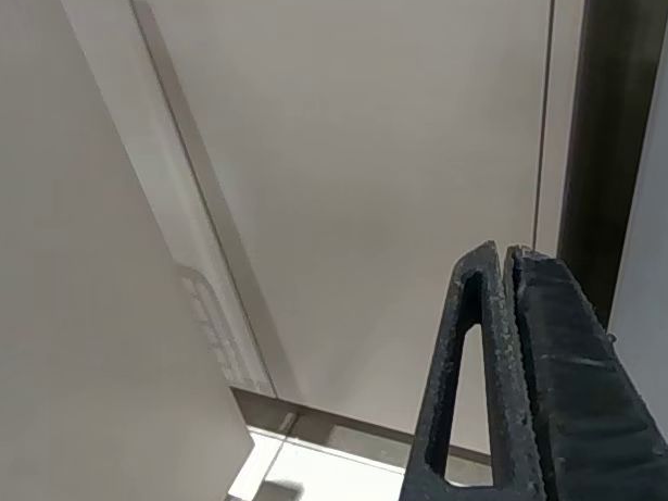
<question>From the viewpoint of this shot, is point [187, 215] under 1.1 m away?</question>
<answer>yes</answer>
<question>For this photo, is point [377, 173] or point [310, 262] closer to the camera?</question>
<answer>point [377, 173]</answer>
<question>From where the camera stands, is point [503, 230] or point [512, 55] closer?</question>
<answer>point [512, 55]</answer>
<question>Point [353, 84] is how far from the camera? [meters]</question>
<answer>0.511</answer>
<question>Point [512, 55] and point [377, 173]: distance? [meters]</question>
<answer>0.156</answer>
<question>does point [393, 71] exceed 0.38 m in distance from the camera</question>
<answer>yes</answer>
<question>How much is the distance from point [393, 71] to point [353, 84]? [meters]</question>
<answer>0.035</answer>
